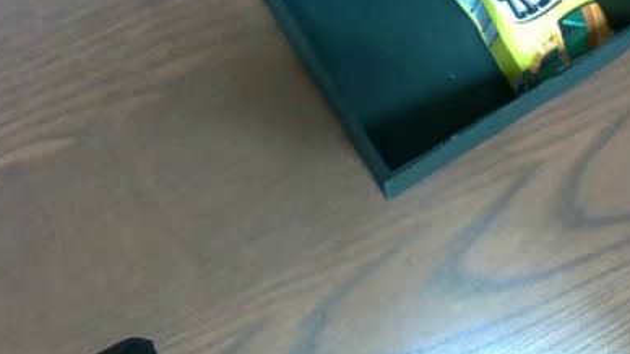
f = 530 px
Operator: The point at x=608, y=28 — depth? [cm]
Robot: about 33.0 cm
Operator: how about the point at x=309, y=338, is it farther than 87 cm from the camera
Robot: no
Operator: Give me the range from the camera to the point at x=41, y=146. [cm]
Robot: about 41.8 cm
Operator: distance camera the point at x=72, y=177
[cm]
Robot: about 41.0 cm
Operator: Where along the depth axis is the point at x=247, y=223, counting from the camera? [cm]
Robot: about 38.3 cm
Operator: How far off is the point at x=145, y=252 from whoever took this picture? [cm]
Robot: about 39.2 cm
Operator: Tell me the distance from the camera to the point at x=439, y=164. [cm]
Robot: about 35.0 cm
